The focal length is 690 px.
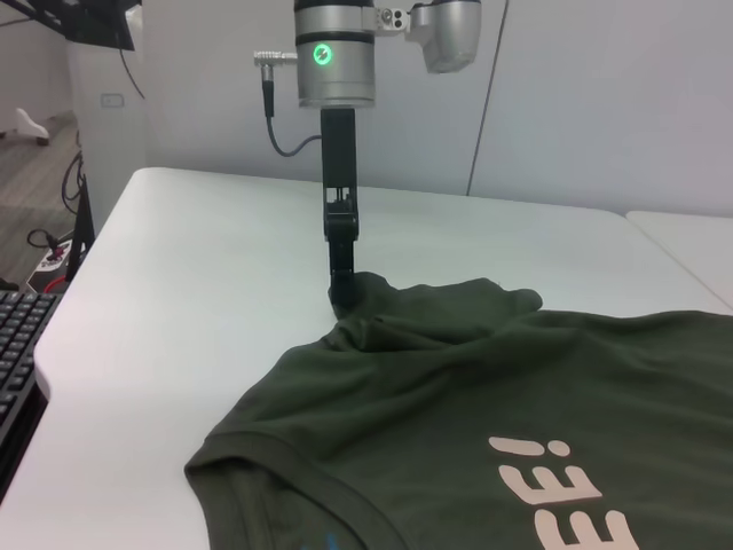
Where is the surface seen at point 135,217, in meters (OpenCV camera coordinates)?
(-0.231, -0.058, 0.678)

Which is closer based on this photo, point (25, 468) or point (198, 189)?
point (25, 468)

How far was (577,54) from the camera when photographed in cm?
79.7

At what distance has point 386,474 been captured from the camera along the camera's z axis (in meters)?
0.393

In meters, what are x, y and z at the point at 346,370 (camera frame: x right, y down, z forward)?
(-0.018, 0.063, 0.464)

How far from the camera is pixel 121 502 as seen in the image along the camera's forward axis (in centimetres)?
35.7

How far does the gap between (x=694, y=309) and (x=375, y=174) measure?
0.393 m

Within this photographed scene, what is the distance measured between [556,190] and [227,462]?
0.623 metres

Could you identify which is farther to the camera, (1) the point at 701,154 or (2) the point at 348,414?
(1) the point at 701,154

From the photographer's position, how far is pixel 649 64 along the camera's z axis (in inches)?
31.85

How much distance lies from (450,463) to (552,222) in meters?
0.466

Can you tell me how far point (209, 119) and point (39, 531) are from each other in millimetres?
565

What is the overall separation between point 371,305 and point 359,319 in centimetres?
3.2

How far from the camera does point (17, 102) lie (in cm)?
303.3

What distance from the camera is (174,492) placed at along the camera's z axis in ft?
1.205

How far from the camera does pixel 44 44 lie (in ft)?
10.231

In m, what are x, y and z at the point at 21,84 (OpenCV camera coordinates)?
(-1.524, -0.835, 3.033)

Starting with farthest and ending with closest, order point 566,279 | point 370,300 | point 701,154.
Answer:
point 701,154 > point 566,279 > point 370,300

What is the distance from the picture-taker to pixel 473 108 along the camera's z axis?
81.9cm

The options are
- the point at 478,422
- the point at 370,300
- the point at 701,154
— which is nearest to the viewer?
the point at 478,422

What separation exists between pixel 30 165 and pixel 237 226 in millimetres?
2516

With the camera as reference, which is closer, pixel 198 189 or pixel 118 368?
pixel 118 368

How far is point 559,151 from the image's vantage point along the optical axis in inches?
33.58
